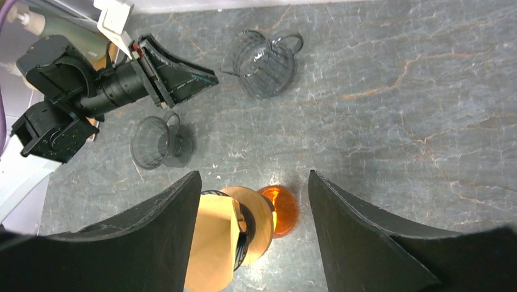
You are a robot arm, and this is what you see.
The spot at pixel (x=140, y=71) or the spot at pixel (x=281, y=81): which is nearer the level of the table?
the spot at pixel (x=281, y=81)
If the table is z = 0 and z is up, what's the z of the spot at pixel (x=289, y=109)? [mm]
0 mm
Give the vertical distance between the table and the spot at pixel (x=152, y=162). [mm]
63 mm
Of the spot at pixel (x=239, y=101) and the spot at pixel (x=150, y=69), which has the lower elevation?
the spot at pixel (x=239, y=101)
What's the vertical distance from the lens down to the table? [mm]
443 mm
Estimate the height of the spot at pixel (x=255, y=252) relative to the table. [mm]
144 mm
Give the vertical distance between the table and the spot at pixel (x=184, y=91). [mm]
133 mm
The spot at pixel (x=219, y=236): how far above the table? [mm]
209 mm
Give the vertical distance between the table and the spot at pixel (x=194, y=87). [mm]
123 mm
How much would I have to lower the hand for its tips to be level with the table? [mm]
308 mm
